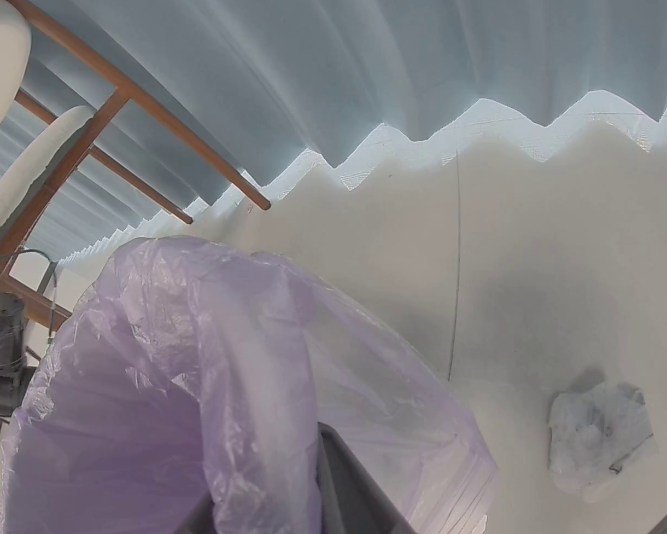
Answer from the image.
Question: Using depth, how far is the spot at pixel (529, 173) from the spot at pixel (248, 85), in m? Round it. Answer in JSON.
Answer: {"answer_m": 0.52}

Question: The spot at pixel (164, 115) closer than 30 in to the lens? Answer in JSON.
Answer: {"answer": true}

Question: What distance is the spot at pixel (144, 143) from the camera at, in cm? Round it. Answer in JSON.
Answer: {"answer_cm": 55}

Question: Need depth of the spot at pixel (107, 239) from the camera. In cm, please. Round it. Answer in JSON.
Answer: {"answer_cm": 125}

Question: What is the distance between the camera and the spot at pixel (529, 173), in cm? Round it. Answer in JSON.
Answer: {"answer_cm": 38}

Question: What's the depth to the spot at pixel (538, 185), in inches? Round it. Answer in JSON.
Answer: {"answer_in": 14}

